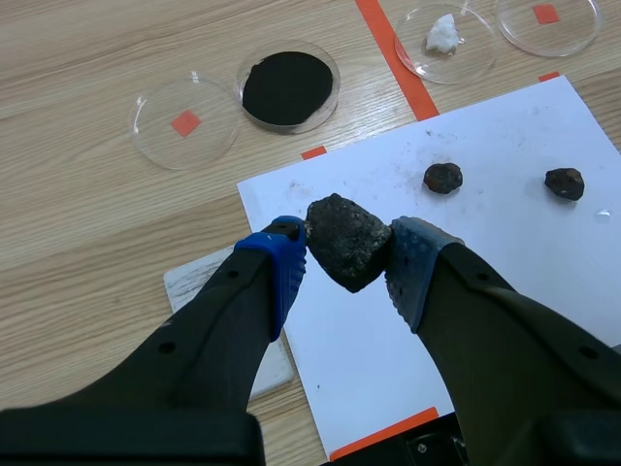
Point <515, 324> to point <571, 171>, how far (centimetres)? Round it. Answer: ~26 cm.
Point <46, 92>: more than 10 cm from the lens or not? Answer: Yes.
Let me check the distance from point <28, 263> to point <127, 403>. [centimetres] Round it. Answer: ~29 cm.
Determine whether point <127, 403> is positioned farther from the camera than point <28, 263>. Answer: No.
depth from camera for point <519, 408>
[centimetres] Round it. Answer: ~8 cm.
